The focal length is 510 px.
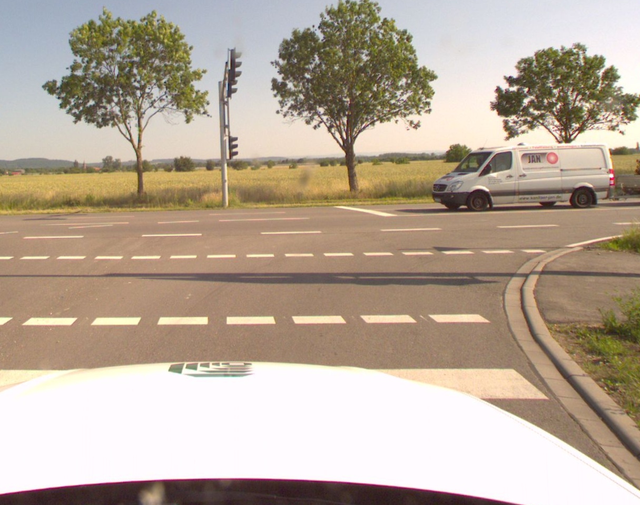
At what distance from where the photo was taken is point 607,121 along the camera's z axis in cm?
3687

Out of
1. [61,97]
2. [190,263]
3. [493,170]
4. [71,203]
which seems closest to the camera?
[190,263]

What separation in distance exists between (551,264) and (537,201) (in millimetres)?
11974

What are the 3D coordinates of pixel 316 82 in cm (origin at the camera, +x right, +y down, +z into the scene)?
(-25, -989, 3002)

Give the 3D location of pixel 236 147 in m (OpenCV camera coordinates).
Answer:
(-4.11, -5.02, 24.39)

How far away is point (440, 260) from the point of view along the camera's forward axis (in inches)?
356

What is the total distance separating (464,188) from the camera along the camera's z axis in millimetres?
19189

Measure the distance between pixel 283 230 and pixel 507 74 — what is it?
2946 cm

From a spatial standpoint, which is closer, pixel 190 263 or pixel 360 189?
pixel 190 263

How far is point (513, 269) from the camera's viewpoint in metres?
8.32

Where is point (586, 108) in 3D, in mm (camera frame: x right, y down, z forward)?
(18135, -10261, 40065)

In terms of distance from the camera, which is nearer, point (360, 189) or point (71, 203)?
point (71, 203)

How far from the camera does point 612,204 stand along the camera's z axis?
70.6 ft

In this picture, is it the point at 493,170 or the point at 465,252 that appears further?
the point at 493,170

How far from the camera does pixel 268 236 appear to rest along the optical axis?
1205 centimetres

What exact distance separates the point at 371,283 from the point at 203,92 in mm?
29978

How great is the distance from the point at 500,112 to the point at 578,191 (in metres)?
18.7

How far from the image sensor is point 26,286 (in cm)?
645

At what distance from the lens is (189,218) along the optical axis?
17786 millimetres

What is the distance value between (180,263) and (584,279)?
5.69 metres

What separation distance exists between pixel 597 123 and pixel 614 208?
2103 centimetres

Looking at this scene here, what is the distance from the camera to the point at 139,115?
1209 inches

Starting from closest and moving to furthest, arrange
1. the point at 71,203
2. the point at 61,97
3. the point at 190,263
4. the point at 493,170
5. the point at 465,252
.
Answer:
the point at 190,263, the point at 465,252, the point at 493,170, the point at 61,97, the point at 71,203
